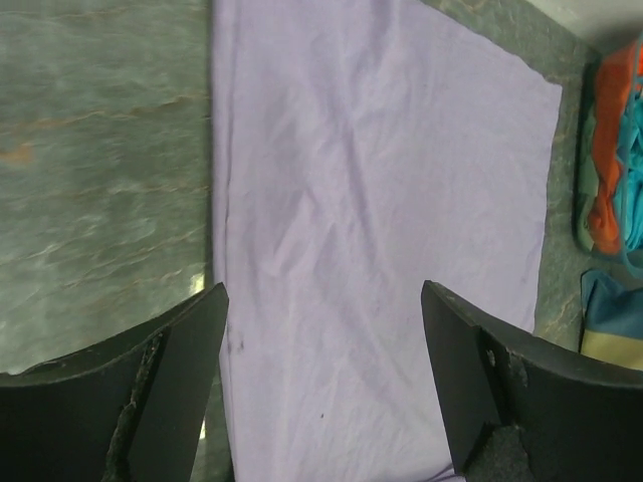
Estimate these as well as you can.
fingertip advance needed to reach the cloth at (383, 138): 227 mm
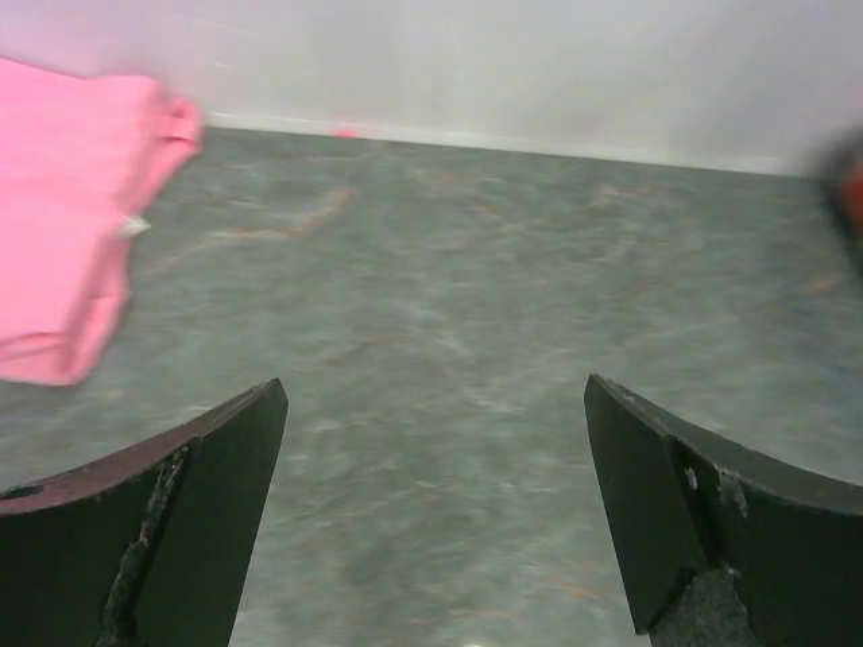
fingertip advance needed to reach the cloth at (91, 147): 269 mm
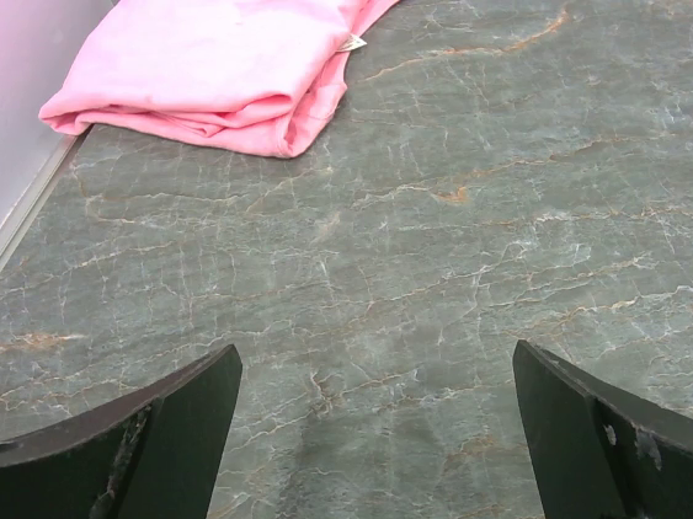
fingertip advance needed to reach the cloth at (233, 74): 234 mm
